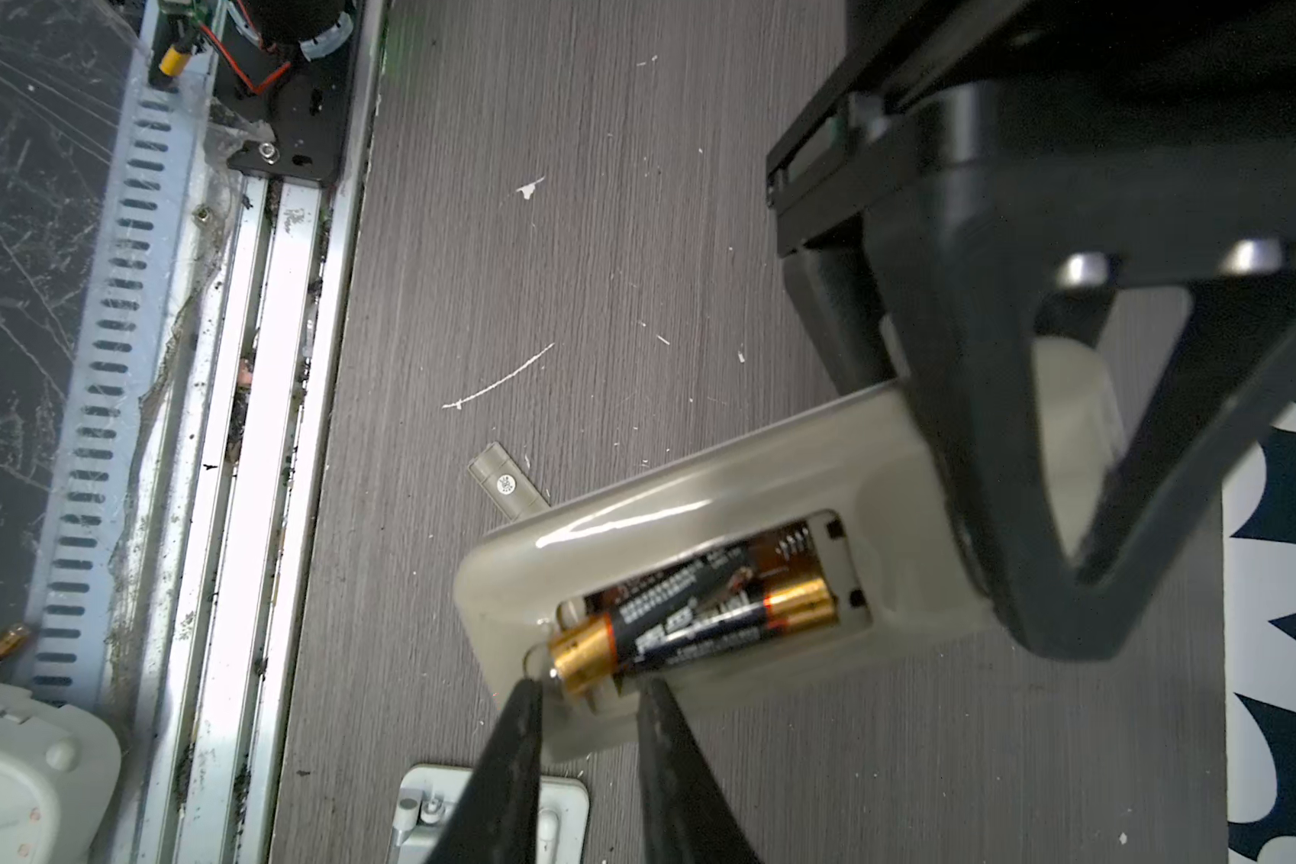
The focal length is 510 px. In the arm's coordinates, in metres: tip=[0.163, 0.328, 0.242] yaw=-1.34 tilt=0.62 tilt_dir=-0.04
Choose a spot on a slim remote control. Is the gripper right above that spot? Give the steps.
Slim remote control: pixel (687, 504)
Spot straight below the gripper: (582, 691)
Gap right in the picture ≈ 0.019 m
Gap up in the picture ≈ 0.034 m
Picture right, in the arm's axes = (cos(yaw), sin(yaw)) = (cos(-1.34), sin(-1.34)) = (0.229, -0.973)
Picture up, in the arm's axes = (-sin(yaw), cos(yaw)) = (0.973, 0.229)
Move = gap right · picture right + gap up · picture up = 0.019 · (0.229, -0.973) + 0.034 · (0.973, 0.229) = (0.037, -0.011) m
New position = tip + move = (0.163, 0.328) + (0.037, -0.011) = (0.200, 0.317) m
Distance to move = √(0.037² + (-0.011)²) = 0.039 m
Lined up (within 0.02 m)? 0.039 ≥ 0.02, so no
